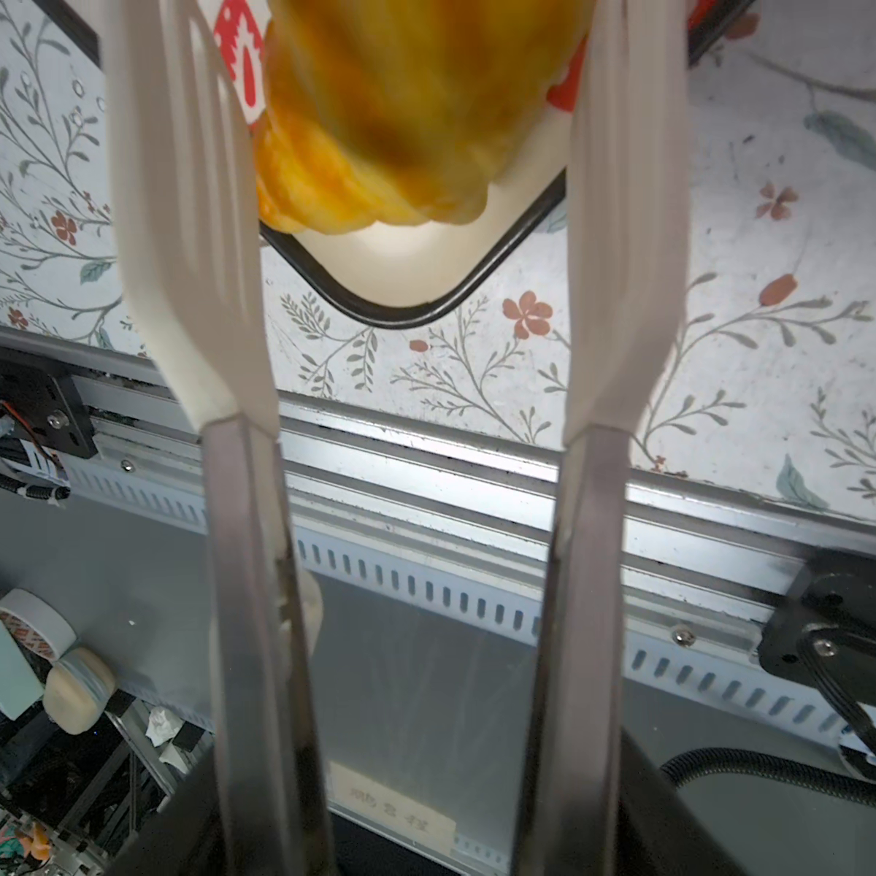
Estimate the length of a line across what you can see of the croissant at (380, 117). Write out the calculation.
Real size ≈ 7.9 cm
Opposite edges: (260, 117), (537, 117)
Size in pixels = 537 − 260 = 277 px
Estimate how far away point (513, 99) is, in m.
0.123
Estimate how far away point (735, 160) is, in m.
0.142
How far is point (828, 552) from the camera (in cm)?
19.5
